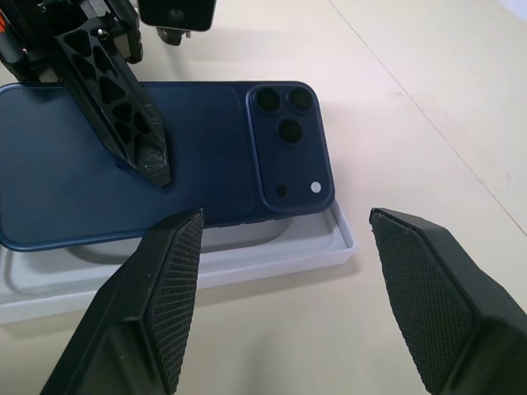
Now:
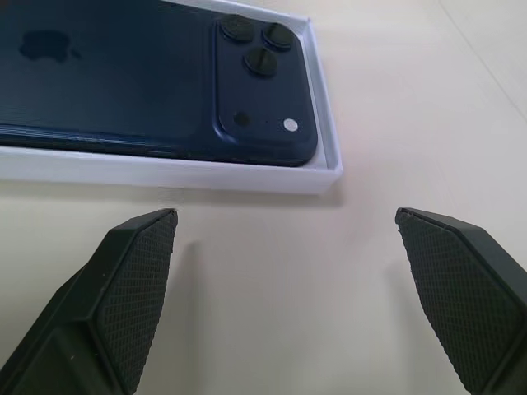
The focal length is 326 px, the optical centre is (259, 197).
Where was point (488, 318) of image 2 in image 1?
on the gripper
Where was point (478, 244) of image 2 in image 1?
on the gripper
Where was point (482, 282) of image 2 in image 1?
on the gripper
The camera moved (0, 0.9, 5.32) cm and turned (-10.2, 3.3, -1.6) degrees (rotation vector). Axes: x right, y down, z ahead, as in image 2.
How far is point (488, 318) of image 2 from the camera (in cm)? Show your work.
Match in image 1: it moves with the camera, so can't triangulate
Depth by eye ~ 6.2 cm
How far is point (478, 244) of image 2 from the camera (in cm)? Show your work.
Match in image 1: it moves with the camera, so can't triangulate
Depth by eye ~ 6.9 cm
